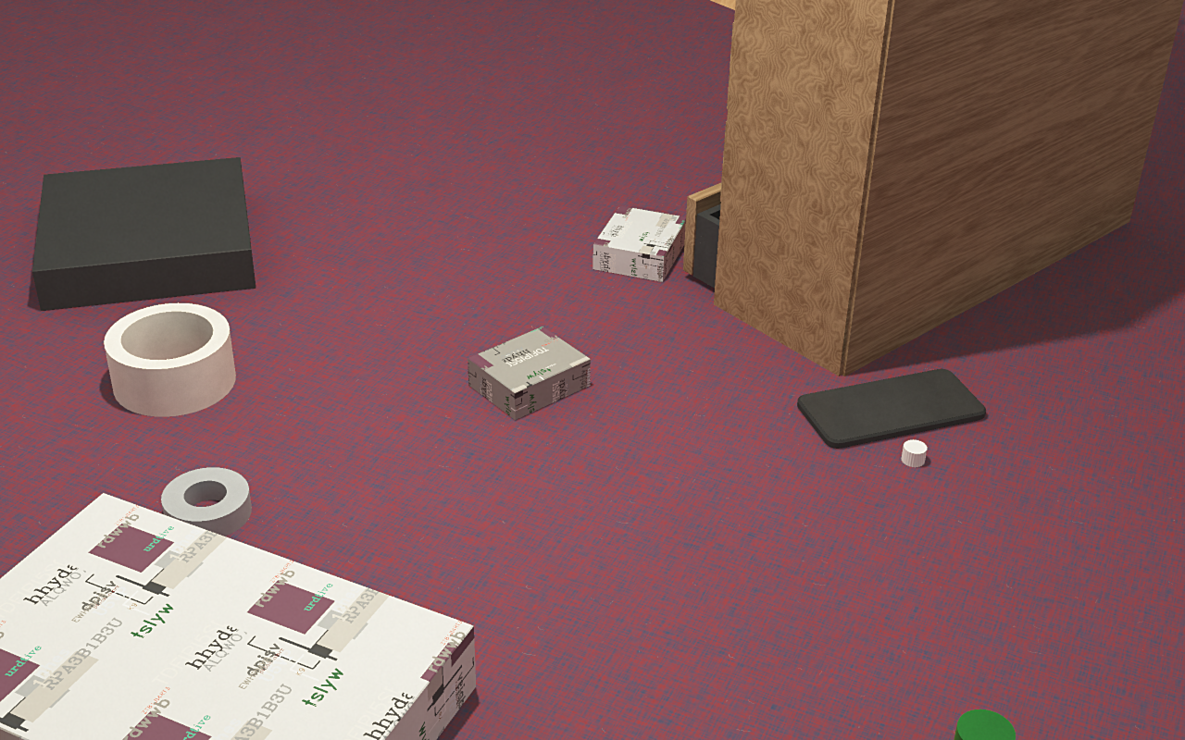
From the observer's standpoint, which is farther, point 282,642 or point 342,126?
point 342,126

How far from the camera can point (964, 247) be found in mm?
1375

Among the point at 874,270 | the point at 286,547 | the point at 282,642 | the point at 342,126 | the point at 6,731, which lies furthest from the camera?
the point at 342,126

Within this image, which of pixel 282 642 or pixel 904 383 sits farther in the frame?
pixel 904 383

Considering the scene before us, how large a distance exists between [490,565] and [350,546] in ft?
0.352

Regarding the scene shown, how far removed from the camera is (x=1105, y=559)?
113.9 cm

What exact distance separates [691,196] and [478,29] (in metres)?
0.684

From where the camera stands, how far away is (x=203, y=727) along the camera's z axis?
0.911 metres

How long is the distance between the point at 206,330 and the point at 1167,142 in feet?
3.620

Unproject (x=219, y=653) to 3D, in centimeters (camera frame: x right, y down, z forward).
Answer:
(-23.6, 18.0, 96.2)

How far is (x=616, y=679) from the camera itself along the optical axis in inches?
40.48

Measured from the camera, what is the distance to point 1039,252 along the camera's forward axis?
58.14 inches

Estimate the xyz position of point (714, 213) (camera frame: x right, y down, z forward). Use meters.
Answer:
(0.114, -0.147, 1.426)

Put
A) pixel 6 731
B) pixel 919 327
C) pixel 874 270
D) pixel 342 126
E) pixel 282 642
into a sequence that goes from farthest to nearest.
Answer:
pixel 342 126 > pixel 919 327 > pixel 874 270 > pixel 282 642 > pixel 6 731

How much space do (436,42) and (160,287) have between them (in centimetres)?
66.9

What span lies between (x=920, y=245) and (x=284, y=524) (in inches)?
23.26

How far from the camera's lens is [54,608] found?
3.261 ft

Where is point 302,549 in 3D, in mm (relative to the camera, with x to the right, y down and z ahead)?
(-216, 134, 1132)

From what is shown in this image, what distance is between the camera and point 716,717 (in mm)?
1001

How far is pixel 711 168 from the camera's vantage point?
5.467 ft

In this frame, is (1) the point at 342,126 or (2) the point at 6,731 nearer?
(2) the point at 6,731

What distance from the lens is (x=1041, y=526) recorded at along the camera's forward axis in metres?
1.169

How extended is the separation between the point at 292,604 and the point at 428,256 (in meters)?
0.564
